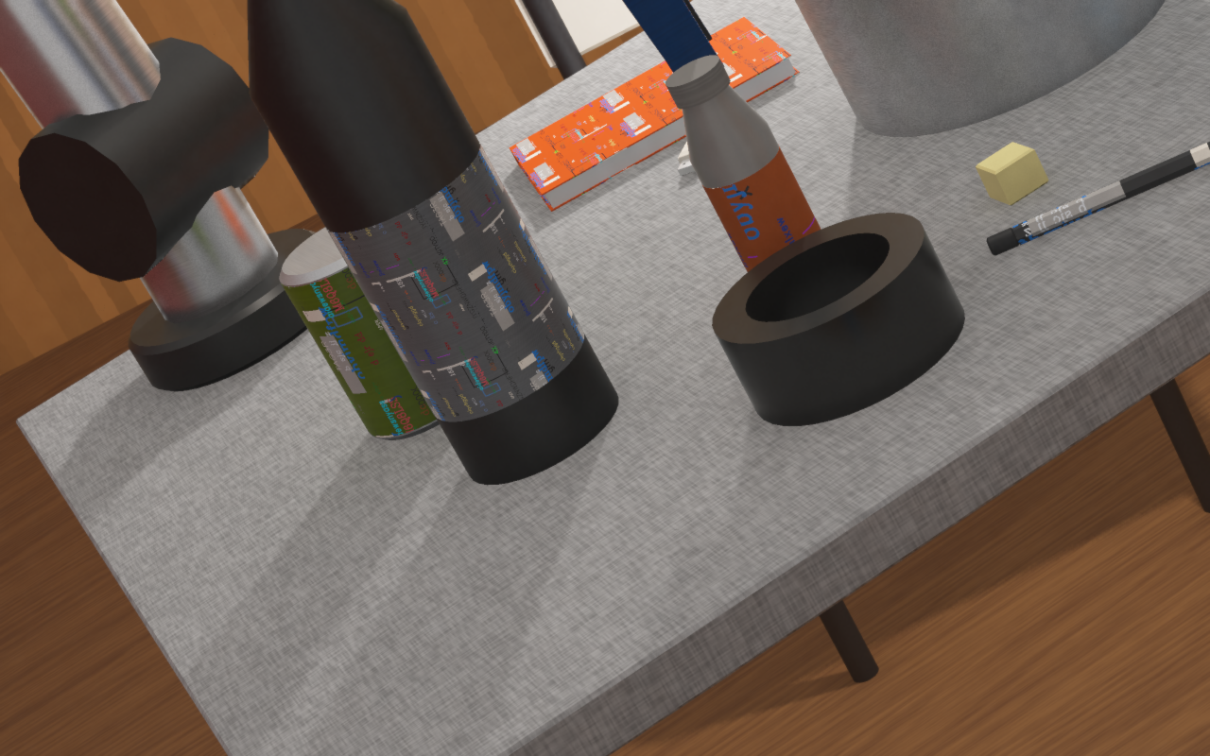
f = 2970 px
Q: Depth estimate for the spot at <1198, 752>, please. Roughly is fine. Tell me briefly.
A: 2.6 metres, roughly.
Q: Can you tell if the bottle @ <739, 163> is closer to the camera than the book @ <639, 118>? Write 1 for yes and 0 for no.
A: 1
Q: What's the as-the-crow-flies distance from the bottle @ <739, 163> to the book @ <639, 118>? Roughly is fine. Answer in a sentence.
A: The distance is about 0.4 metres.
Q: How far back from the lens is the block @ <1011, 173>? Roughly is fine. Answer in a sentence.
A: I'd estimate 1.5 metres.
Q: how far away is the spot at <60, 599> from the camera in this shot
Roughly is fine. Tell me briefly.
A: 4.1 metres, roughly.
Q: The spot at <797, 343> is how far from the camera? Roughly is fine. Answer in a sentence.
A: I'd estimate 1.4 metres.
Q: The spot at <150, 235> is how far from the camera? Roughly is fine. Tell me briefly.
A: Roughly 1.8 metres from the viewpoint.
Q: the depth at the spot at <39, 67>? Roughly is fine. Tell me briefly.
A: About 1.8 metres.
